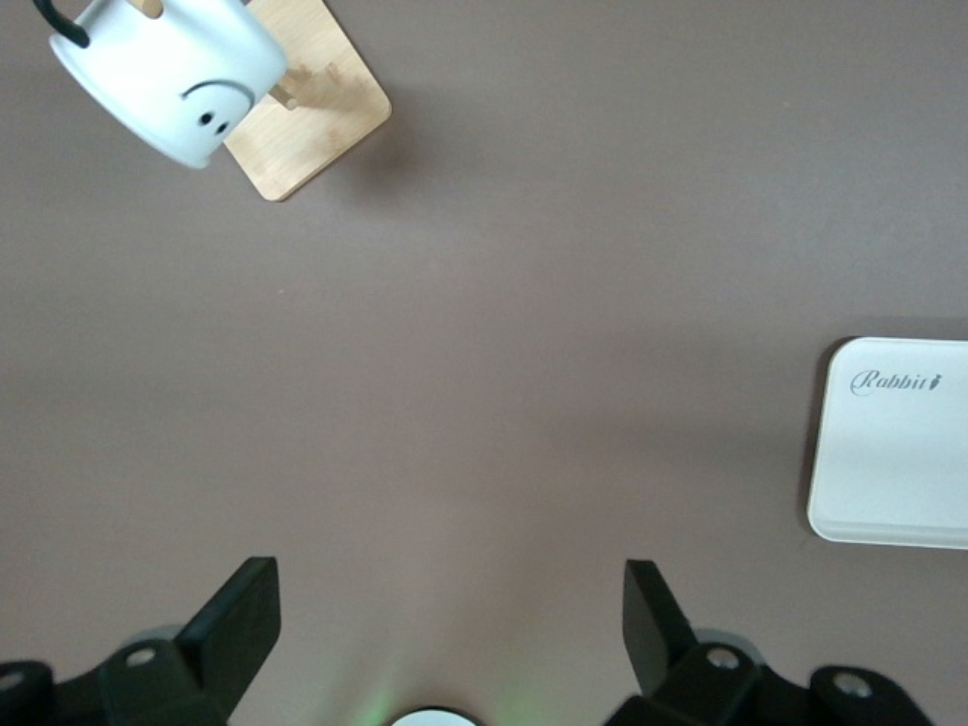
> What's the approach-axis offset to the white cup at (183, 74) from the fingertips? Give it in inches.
5.8 inches
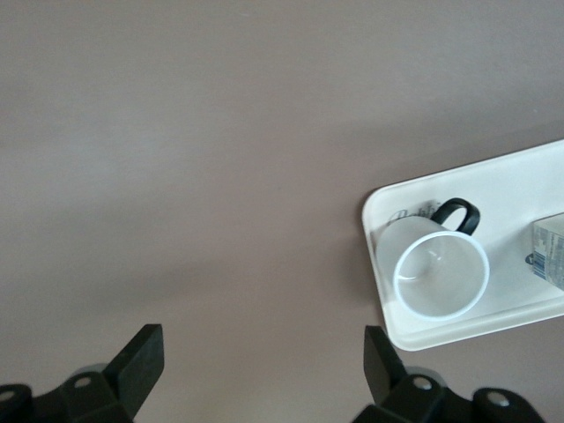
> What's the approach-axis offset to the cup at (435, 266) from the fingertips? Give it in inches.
10.1 inches
